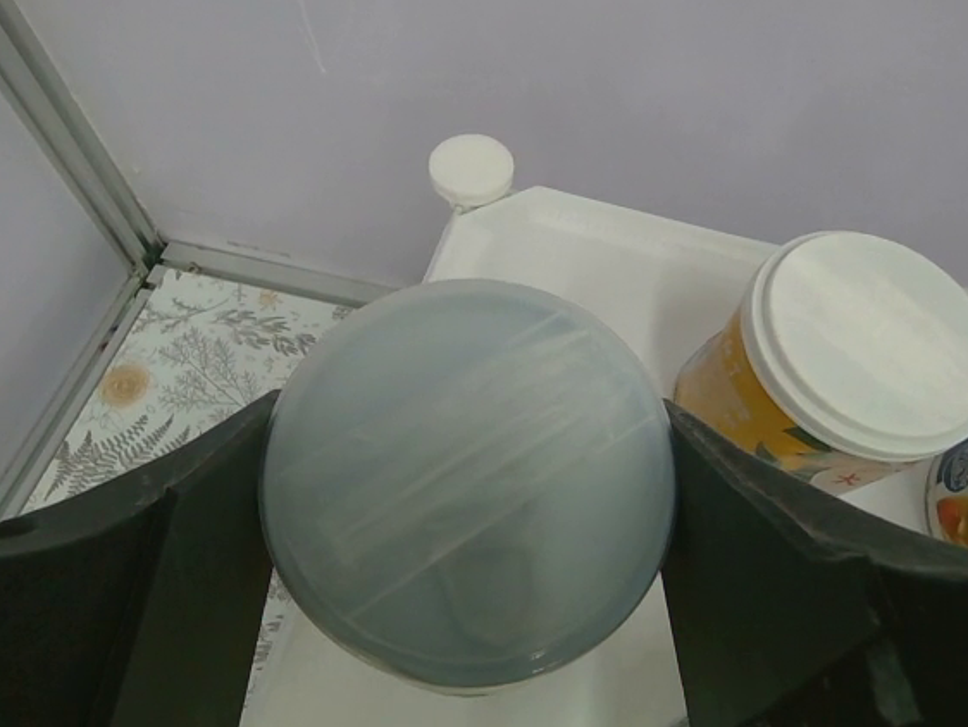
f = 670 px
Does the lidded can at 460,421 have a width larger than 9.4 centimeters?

no

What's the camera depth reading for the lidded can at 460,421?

roughly 11.9 centimeters

